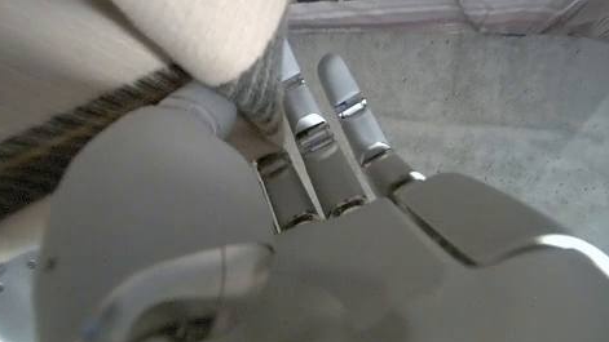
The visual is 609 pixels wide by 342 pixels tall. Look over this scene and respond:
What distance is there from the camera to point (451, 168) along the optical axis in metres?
0.741

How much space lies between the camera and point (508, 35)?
709mm

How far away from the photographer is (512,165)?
72.4 centimetres

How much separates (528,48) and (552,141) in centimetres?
21.0

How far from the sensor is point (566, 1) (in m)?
0.579

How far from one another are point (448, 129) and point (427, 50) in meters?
0.196

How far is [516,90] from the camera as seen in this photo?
736 mm

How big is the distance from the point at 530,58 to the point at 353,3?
446mm

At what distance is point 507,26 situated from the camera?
674mm

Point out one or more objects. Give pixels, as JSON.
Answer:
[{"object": "cloth", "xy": [123, 31]}]

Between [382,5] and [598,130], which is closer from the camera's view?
[382,5]

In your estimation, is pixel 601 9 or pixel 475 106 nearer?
pixel 601 9

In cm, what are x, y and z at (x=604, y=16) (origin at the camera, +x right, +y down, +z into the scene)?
(57.2, -27.8, 61.3)

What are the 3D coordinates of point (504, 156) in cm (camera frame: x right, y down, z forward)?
(45.8, -3.3, 72.7)

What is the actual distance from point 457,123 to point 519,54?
204mm

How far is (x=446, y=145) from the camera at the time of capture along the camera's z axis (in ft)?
2.450

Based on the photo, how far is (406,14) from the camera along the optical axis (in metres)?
0.662
